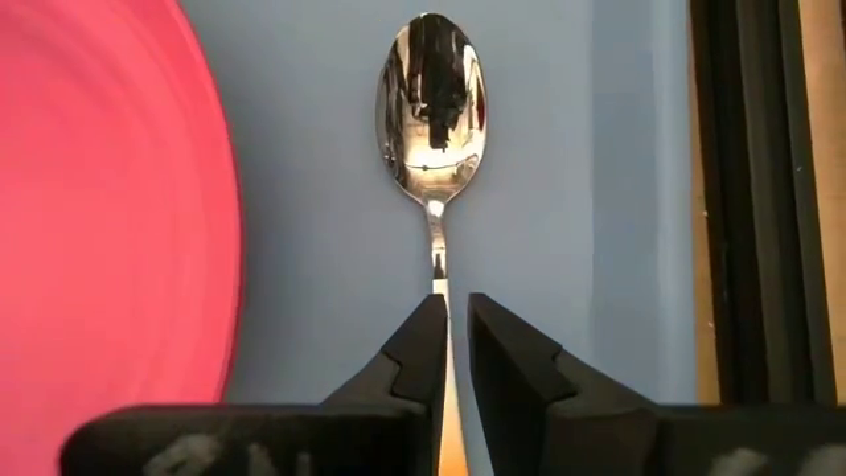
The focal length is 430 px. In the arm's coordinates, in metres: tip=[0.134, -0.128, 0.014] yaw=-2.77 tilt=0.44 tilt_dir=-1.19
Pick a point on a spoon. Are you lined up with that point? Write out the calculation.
Spoon: pixel (432, 146)
Where the gripper would land: (456, 302)
Error right in the picture ~ -0.008 m
Error up in the picture ~ 0.046 m
Picture right, in the arm's axes = (cos(yaw), sin(yaw)) = (cos(-2.77), sin(-2.77)) = (-0.932, -0.363)
Picture up, in the arm's axes = (-sin(yaw), cos(yaw)) = (0.363, -0.932)
Move = error right * picture right + error up * picture up = -0.008 * (-0.932, -0.363) + 0.046 * (0.363, -0.932) = (0.024, -0.040) m
New position = tip + move = (0.134, -0.128) + (0.024, -0.040) = (0.158, -0.168) m
Length of the move = sqrt(0.024**2 + (-0.040)**2) = 0.047 m
Lined up (within 0.02 m)? 0.047 >= 0.02, so no
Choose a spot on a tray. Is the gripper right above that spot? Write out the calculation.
Tray: pixel (555, 198)
Where the gripper would land: (456, 302)
Error right in the picture ~ 0.031 m
Error up in the picture ~ 0.032 m
Picture right, in the arm's axes = (cos(yaw), sin(yaw)) = (cos(-2.77), sin(-2.77)) = (-0.932, -0.363)
Picture up, in the arm's axes = (-sin(yaw), cos(yaw)) = (0.363, -0.932)
Move = error right * picture right + error up * picture up = 0.031 * (-0.932, -0.363) + 0.032 * (0.363, -0.932) = (-0.017, -0.041) m
New position = tip + move = (0.134, -0.128) + (-0.017, -0.041) = (0.117, -0.169) m
Length of the move = sqrt((-0.017)**2 + (-0.041)**2) = 0.044 m
Lined up (within 0.02 m)? 0.044 >= 0.02, so no
